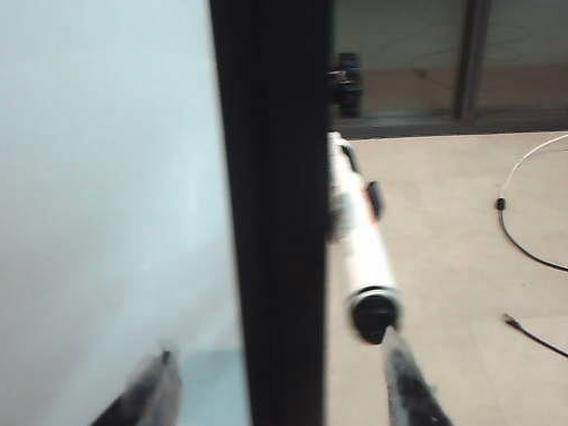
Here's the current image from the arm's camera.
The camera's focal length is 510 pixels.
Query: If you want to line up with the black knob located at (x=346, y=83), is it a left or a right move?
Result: Aligning the TCP with the black knob located at (x=346, y=83) requires a shift to the right.
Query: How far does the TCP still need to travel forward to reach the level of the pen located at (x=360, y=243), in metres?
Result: The approach-axis offset between the TCP and the pen located at (x=360, y=243) is 0.071 metres.
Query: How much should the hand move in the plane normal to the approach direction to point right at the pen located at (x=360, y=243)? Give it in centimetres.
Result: Aligning the claw with the pen located at (x=360, y=243) in gripper coordinates takes 1.8 centimetres to the right and 3.2 centimetres down.
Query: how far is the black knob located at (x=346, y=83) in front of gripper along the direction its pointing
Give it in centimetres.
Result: The approach-axis offset between the TCP and the black knob located at (x=346, y=83) is 9.4 centimetres.
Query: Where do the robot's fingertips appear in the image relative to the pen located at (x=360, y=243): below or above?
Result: The robot's fingertips appear below the pen located at (x=360, y=243) in the image.
